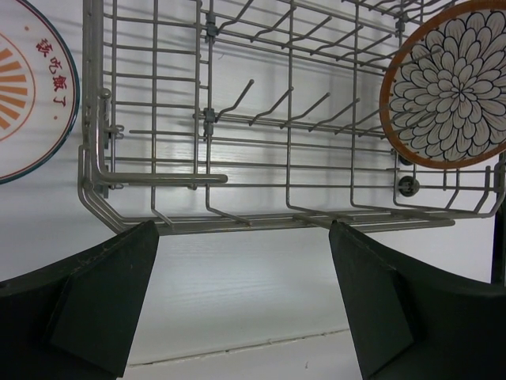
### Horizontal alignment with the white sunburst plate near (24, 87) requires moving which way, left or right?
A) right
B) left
B

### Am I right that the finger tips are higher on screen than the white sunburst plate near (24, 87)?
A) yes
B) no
B

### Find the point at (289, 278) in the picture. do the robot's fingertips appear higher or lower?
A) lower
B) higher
B

